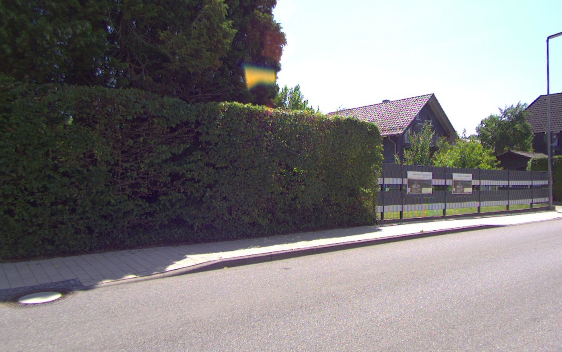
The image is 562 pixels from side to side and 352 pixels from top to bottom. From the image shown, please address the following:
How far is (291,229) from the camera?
9.60 metres

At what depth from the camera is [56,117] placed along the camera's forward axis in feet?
20.8

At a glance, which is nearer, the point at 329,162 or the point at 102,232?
the point at 102,232

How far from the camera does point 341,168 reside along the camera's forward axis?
10412 mm

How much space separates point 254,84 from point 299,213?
3323mm

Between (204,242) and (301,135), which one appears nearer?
(204,242)

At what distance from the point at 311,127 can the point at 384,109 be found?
31.6 meters

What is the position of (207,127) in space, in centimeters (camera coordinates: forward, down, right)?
(785, -93, -147)

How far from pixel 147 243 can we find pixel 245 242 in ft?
6.14

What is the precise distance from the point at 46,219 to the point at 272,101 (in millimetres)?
6591

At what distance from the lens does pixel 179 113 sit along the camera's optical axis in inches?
297

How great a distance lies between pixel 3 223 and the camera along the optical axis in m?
5.82

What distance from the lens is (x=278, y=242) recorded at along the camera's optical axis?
7.63 metres

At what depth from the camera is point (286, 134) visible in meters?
9.18

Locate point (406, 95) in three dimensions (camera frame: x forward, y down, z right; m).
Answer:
(39.52, -7.63, 12.22)

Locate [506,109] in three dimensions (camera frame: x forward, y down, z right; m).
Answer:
(36.33, -5.62, 19.99)

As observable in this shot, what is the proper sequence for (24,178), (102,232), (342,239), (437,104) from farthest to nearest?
(437,104) → (342,239) → (102,232) → (24,178)

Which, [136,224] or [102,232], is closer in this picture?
[102,232]

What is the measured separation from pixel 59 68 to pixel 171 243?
3913 millimetres

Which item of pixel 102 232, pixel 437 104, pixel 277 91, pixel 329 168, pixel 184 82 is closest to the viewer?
pixel 102 232

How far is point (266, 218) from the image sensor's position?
9193 mm

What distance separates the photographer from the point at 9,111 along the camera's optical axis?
19.0 feet

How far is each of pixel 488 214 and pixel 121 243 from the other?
13.1m
